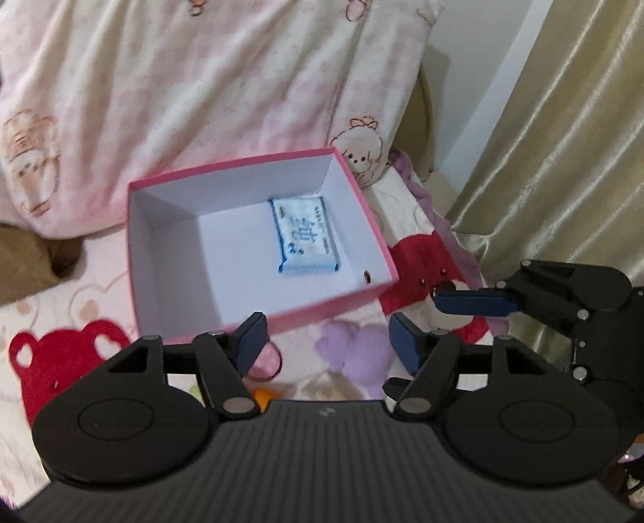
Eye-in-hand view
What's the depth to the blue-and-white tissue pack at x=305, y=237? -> Roughly 43.6 cm.
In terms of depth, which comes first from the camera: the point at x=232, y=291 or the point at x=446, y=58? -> The point at x=232, y=291 is in front.
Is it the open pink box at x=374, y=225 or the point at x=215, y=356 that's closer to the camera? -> The point at x=215, y=356, I think.
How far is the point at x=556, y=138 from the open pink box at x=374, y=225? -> approx 54.4 cm
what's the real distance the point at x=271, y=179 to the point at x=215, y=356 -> My estimate is 37.0 cm.
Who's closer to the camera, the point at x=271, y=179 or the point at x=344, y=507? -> That's the point at x=344, y=507.
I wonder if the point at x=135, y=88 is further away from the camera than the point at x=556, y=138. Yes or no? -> no
